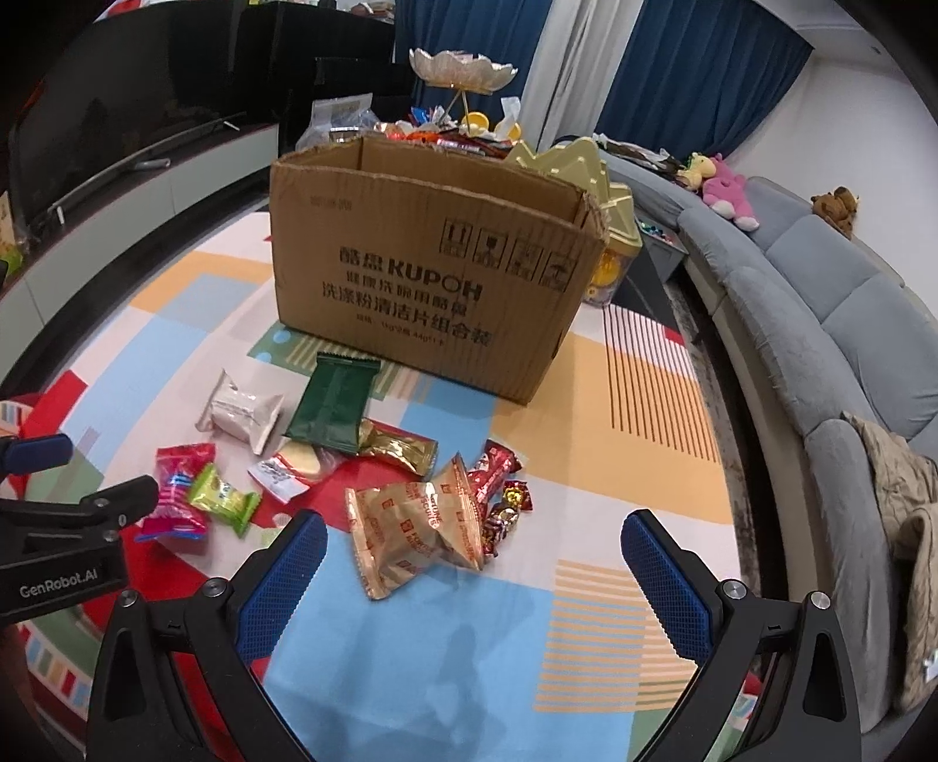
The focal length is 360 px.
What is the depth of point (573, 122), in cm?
188.9
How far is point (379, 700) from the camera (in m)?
0.143
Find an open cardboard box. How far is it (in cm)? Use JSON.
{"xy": [434, 276], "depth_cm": 22.5}
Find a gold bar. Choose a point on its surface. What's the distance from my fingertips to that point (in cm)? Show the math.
Where the fingertips would meet: pixel (477, 503), depth ~ 12.9 cm
Gold bar: pixel (399, 449), depth ~ 23.7 cm
Forward = object depth - fingertip depth = 23.7 - 12.9 = 10.8 cm
Right of the fingertips ~ -5.1 cm
Down from the fingertips ~ -0.6 cm
Straight-line distance = sqrt(forward**2 + right**2 + down**2) = sqrt(10.8**2 + (-5.1)**2 + (-0.6)**2) = 12.0 cm
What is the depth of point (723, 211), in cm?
152.0
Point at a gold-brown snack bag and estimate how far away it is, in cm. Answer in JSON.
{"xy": [417, 528], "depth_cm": 17.7}
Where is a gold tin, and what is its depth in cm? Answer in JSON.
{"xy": [610, 194], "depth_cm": 35.6}
